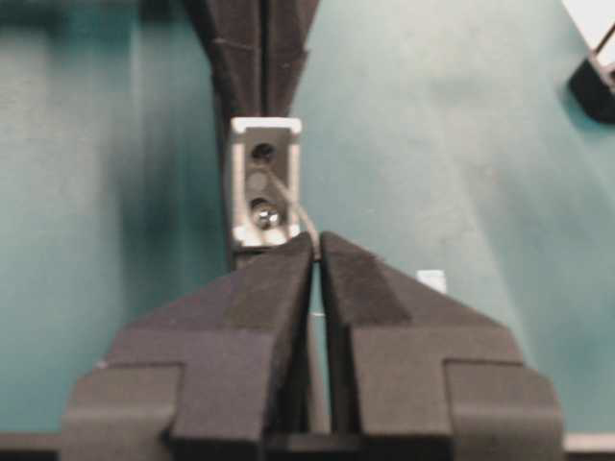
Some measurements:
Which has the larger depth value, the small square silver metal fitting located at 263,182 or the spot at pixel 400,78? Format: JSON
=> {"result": "spot at pixel 400,78"}
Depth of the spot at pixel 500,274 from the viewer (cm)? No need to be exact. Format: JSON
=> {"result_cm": 12}
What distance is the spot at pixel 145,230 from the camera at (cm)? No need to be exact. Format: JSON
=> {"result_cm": 21}
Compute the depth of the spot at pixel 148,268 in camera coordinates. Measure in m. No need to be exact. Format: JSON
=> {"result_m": 0.14}
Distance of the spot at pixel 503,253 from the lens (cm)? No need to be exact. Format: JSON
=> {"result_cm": 24}
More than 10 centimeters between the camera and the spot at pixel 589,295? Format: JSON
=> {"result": true}
